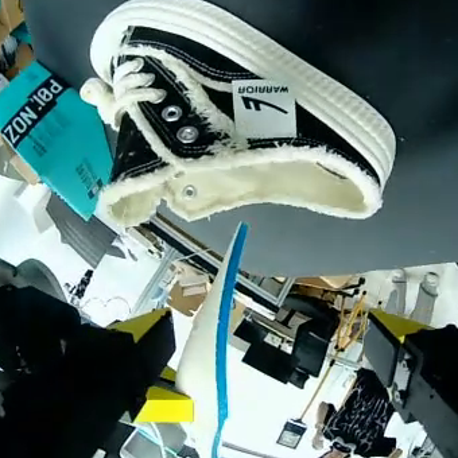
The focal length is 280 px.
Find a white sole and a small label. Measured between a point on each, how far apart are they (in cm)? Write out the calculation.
White sole: pixel (187, 16), depth: about 14.9 cm
Small label: pixel (266, 111), depth: about 14.8 cm
Offset across the image: about 8.7 cm
Depth offset = 14.9 - 14.8 = 0.1 cm
Distance = sqrt(offset across the image^2 + depth offset^2) = sqrt(8.7^2 + 0.1^2) = 8.7 cm
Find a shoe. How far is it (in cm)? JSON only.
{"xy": [226, 123], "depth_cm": 14.3}
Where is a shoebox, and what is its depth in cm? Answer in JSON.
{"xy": [41, 116], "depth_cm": 34.3}
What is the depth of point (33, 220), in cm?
257.0
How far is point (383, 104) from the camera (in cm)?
16.0
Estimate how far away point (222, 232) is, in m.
0.57
